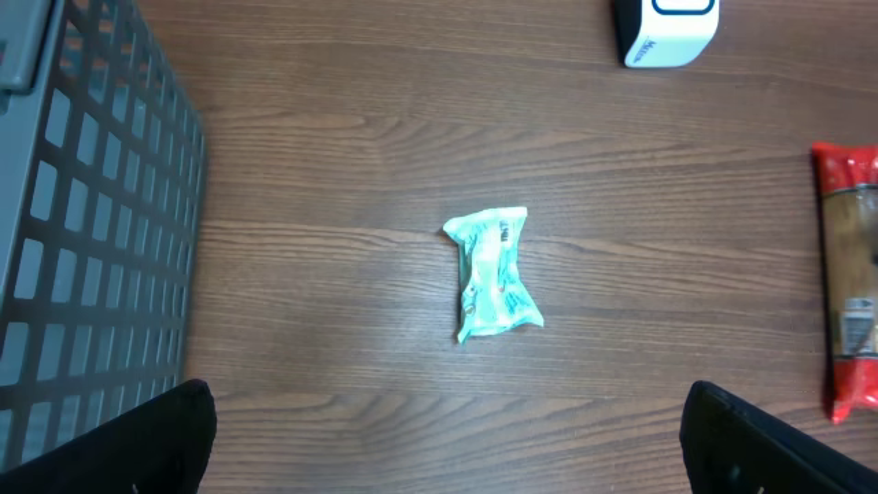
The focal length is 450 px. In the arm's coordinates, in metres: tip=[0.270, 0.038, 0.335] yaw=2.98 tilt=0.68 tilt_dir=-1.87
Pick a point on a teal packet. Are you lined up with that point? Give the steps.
Teal packet: at (498, 308)
Where the gripper would land if lowered straight down: (398, 360)
Offset right in the picture ≈ 0.092 m
Offset up in the picture ≈ 0.050 m
Picture right, in the arm's axes = (cos(yaw), sin(yaw)) = (cos(2.98), sin(2.98)) = (-0.987, 0.161)
Picture up, in the arm's axes = (-sin(yaw), cos(yaw)) = (-0.161, -0.987)
Move = offset right * picture right + offset up * picture up = 0.092 * (-0.987, 0.161) + 0.050 * (-0.161, -0.987) = (-0.099, -0.035) m
New position = tip + move = (0.270, 0.038) + (-0.099, -0.035) = (0.171, 0.003) m
Length of the move = sqrt((-0.099)^2 + (-0.035)^2) = 0.105 m
Lined up (within 0.02 m)? 0.105 >= 0.02, so no
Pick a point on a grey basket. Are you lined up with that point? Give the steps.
Grey basket: at (102, 137)
Where the gripper would land if lowered straight down: (398, 360)
Offset right in the picture ≈ -0.174 m
Offset up in the picture ≈ 0.124 m
Picture right, in the arm's axes = (cos(yaw), sin(yaw)) = (cos(2.98), sin(2.98)) = (-0.987, 0.161)
Picture up, in the arm's axes = (-sin(yaw), cos(yaw)) = (-0.161, -0.987)
Move = offset right * picture right + offset up * picture up = -0.174 * (-0.987, 0.161) + 0.124 * (-0.161, -0.987) = (0.152, -0.150) m
New position = tip + move = (0.270, 0.038) + (0.152, -0.150) = (0.422, -0.112) m
Length of the move = sqrt(0.152^2 + (-0.150)^2) = 0.214 m
Lined up (within 0.02 m)? 0.214 >= 0.02, so no
